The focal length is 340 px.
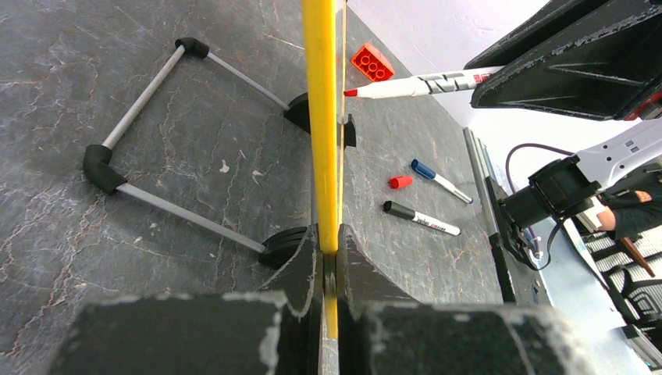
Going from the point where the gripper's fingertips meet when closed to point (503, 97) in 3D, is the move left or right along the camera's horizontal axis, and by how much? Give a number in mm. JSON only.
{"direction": "right", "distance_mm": 89}

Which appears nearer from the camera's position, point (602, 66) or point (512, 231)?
point (602, 66)

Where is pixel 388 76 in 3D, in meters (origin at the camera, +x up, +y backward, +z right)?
(0.174, -0.520, 0.079)

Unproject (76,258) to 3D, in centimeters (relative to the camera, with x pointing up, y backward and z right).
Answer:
(-2.8, -13.8, -10.7)

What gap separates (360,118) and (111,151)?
29.1 centimetres

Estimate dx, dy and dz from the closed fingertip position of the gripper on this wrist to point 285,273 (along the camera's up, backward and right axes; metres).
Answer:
(-0.005, 0.057, -0.012)

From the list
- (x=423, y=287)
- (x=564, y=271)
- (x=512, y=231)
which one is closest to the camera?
(x=423, y=287)

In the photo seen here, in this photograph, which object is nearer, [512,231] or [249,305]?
[249,305]

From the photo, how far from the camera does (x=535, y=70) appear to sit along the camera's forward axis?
0.537 feet

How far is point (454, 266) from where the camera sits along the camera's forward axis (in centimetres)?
37.0

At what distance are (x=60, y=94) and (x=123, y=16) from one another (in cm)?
9.4

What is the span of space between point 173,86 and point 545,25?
0.731 ft

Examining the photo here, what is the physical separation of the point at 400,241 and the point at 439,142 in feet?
1.082

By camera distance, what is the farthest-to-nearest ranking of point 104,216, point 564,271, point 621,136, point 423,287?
point 564,271, point 621,136, point 423,287, point 104,216

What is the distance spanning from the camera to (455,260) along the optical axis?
0.382 meters

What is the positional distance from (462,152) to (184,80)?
1.837 feet

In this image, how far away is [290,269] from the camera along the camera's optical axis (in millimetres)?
95

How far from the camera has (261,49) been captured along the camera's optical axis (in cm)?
33.7

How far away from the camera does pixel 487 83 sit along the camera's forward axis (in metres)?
0.169

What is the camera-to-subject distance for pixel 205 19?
298 millimetres

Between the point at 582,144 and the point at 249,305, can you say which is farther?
the point at 582,144

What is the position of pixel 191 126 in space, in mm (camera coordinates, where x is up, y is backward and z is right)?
(41, -220, -95)

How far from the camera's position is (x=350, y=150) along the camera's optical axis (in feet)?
1.157

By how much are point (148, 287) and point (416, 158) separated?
386mm

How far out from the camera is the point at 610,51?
0.161m

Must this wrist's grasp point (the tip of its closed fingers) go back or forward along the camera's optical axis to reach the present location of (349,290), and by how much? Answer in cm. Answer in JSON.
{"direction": "back", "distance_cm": 6.8}

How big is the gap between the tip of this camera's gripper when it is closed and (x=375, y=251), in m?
0.143
